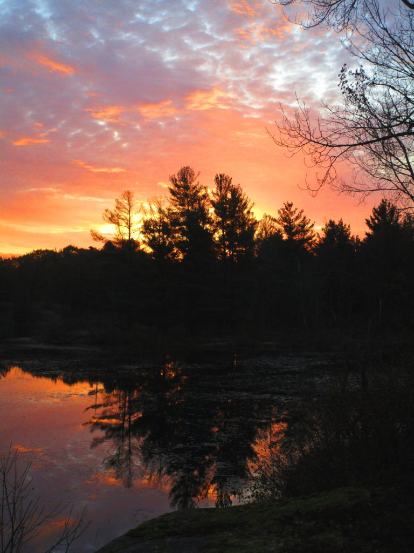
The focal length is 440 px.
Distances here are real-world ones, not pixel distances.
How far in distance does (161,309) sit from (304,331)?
43.0 ft

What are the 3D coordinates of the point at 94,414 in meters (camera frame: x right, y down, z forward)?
(-3.43, 4.18, 13.45)

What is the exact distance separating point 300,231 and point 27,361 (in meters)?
33.5

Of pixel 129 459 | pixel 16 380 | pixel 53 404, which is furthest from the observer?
pixel 16 380

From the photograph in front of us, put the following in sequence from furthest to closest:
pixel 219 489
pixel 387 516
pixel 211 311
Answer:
pixel 211 311, pixel 219 489, pixel 387 516

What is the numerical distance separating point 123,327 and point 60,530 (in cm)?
3513

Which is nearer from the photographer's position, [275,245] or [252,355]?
[252,355]

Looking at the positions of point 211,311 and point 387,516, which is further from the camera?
point 211,311

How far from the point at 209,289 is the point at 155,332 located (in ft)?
21.0

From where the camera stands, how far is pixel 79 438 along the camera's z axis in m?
11.0

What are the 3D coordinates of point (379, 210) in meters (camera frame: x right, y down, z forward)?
(17.92, -6.85, 45.97)

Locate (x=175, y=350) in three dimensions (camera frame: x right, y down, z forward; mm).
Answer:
(-2276, 5312, 31984)

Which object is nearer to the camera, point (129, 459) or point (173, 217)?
point (129, 459)

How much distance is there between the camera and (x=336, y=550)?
3289 millimetres

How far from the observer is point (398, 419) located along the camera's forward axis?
544cm

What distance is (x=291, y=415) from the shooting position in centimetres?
1254

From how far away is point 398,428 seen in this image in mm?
5410

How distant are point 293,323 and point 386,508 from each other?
46.7 metres

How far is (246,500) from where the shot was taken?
7.25 metres

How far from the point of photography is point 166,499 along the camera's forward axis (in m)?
7.66

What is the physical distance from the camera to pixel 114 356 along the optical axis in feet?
93.5

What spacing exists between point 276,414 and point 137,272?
26.9m

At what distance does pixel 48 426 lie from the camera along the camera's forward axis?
1208 centimetres
